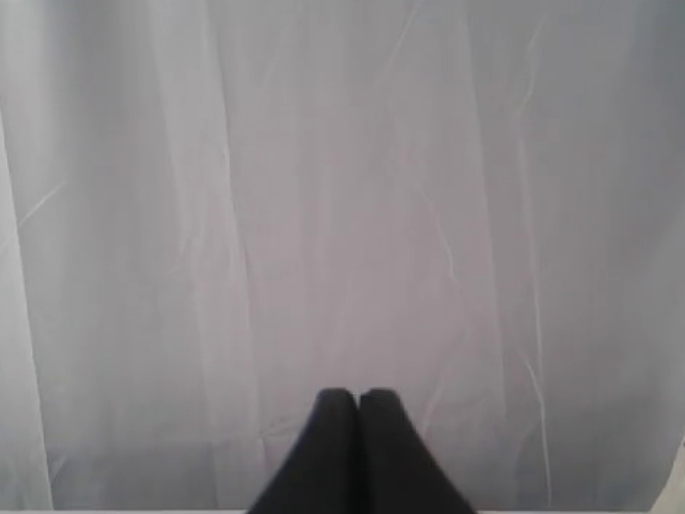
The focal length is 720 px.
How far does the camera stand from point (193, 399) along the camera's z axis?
0.82 meters

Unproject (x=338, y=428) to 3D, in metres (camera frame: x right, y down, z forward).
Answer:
(-0.001, 0.024, 0.099)

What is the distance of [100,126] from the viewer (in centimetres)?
79.4

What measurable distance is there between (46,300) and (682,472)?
26.50 inches

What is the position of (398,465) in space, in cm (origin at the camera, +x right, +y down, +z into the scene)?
(0.7, 2.6, 9.0)

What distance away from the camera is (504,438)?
78.0cm

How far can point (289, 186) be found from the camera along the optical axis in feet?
2.54

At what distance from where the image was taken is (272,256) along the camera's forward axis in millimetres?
787

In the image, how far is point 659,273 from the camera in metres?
0.73

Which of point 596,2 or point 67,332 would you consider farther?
point 67,332

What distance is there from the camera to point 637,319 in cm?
74.1

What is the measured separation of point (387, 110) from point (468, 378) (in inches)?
11.76

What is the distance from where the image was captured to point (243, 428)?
2.693 ft

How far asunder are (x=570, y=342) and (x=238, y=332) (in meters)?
0.36

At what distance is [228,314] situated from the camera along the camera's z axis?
803 mm

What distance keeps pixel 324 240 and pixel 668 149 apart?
14.09 inches

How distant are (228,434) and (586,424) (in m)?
0.39

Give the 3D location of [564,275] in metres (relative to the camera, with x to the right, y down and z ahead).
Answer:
(0.230, 0.019, 0.745)

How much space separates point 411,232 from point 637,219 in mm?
228
